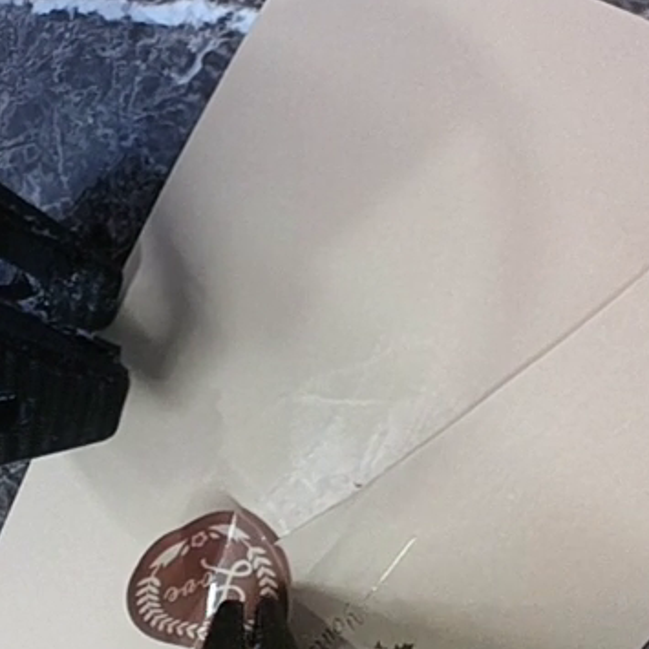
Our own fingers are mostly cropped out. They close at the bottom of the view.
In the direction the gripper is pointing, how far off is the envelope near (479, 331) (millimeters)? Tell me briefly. Roughly 13 mm ahead of the tips.
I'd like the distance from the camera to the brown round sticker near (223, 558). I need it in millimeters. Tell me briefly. Roughly 101 mm.
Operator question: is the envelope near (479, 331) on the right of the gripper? Yes.
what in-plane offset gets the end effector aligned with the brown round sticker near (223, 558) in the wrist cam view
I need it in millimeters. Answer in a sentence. Shift it 4 mm to the left and 5 mm up.
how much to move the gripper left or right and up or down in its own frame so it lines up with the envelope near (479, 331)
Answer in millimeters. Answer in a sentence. Aligning the claw with the envelope near (479, 331) in the gripper's own frame takes 32 mm to the right and 47 mm up.
